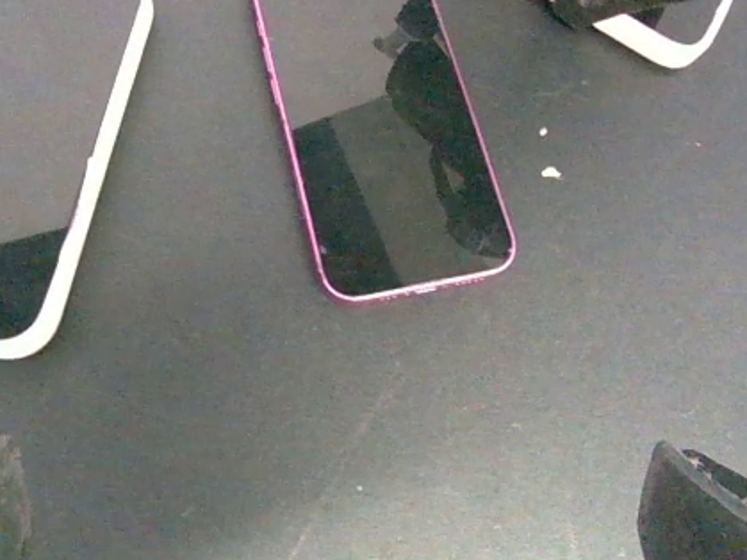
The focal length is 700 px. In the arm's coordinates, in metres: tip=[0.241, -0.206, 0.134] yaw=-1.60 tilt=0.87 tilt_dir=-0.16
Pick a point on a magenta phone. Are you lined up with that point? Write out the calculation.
Magenta phone: pixel (405, 214)
Going straight down, the gripper lands at: (272, 521)
Error right in the image ≈ 0.042 m
Error up in the image ≈ 0.101 m
Image right, in the arm's axes = (cos(yaw), sin(yaw)) = (cos(-1.60), sin(-1.60)) = (-0.029, -1.000)
Image up, in the arm's axes = (-sin(yaw), cos(yaw)) = (1.000, -0.029)
Move = error right · image right + error up · image up = 0.042 · (-0.029, -1.000) + 0.101 · (1.000, -0.029) = (0.100, -0.045) m
Target = tip + move = (0.241, -0.206) + (0.100, -0.045) = (0.341, -0.251) m
Length of the move = √(0.100² + (-0.045)²) = 0.110 m
Lined up (within 0.02 m)? 0.110 ≥ 0.02, so no
